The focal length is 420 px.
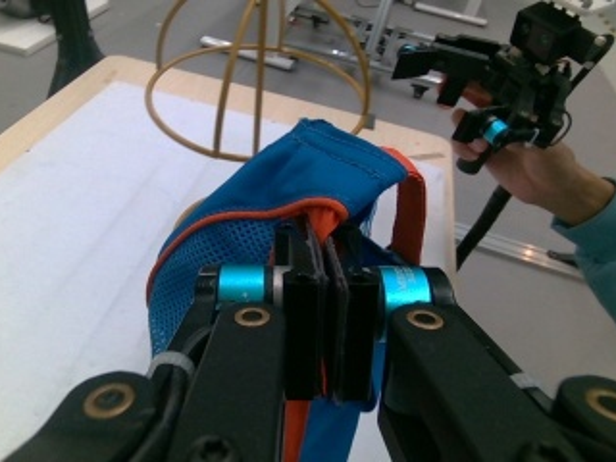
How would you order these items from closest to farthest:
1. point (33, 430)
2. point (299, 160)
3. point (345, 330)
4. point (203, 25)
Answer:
point (345, 330)
point (299, 160)
point (33, 430)
point (203, 25)

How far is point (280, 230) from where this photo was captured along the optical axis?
0.103m

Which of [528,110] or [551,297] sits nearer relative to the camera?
[528,110]

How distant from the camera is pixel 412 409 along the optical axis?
7.2cm

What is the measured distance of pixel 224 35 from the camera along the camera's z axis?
7.261 feet

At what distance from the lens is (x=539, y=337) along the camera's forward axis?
1.305 meters

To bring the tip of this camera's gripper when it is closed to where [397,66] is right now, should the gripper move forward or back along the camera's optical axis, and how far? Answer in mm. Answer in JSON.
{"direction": "forward", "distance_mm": 243}

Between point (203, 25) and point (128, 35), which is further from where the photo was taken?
point (203, 25)

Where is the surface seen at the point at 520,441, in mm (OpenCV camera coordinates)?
(24, 24, 49)

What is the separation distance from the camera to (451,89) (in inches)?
14.68

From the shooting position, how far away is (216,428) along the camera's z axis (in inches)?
1.90

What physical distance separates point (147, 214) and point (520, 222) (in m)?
1.547

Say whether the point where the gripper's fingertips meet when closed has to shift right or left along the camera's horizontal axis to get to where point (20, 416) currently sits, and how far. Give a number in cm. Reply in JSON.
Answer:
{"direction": "left", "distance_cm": 21.0}

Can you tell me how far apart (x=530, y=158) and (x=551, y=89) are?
2.71 inches

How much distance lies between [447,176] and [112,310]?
45.1 centimetres

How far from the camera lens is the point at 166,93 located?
0.605m

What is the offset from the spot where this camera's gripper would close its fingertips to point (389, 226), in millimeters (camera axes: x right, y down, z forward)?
(93, -13, 380)

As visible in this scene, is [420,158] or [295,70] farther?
[295,70]

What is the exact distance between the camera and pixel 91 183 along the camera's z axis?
45.3 cm

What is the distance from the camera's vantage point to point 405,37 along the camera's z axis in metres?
2.341

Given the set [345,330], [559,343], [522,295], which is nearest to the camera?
[345,330]

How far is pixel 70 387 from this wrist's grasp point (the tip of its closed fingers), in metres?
0.289

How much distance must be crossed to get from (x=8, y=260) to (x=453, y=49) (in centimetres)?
43.8

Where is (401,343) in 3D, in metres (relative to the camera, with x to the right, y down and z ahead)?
(0.015, 0.018, 0.068)

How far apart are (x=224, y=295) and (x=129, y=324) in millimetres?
308

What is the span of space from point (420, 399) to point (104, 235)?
412 millimetres

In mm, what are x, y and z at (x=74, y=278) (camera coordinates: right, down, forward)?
(-217, 44, 369)
